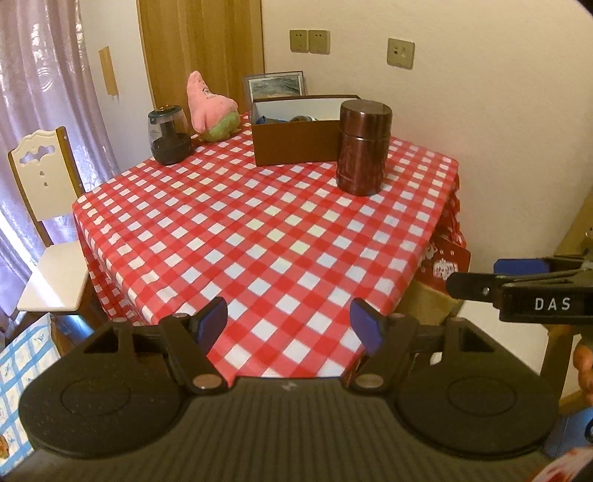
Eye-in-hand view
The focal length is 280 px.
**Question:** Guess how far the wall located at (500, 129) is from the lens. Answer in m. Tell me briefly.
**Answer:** Relative to the camera, the wall located at (500, 129) sits at a depth of 0.58 m.

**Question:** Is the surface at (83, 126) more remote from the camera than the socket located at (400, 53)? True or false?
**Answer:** True.

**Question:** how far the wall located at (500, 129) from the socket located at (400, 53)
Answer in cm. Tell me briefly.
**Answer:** The wall located at (500, 129) and the socket located at (400, 53) are 37 cm apart.

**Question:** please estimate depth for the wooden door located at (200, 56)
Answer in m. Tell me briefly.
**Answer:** The wooden door located at (200, 56) appears at a camera distance of 0.74 m.

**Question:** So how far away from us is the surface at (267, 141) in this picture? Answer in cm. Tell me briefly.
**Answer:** The range from the camera to the surface at (267, 141) is 65 cm.

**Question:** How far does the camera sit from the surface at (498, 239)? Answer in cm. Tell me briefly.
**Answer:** The camera sees the surface at (498, 239) at a depth of 76 cm.

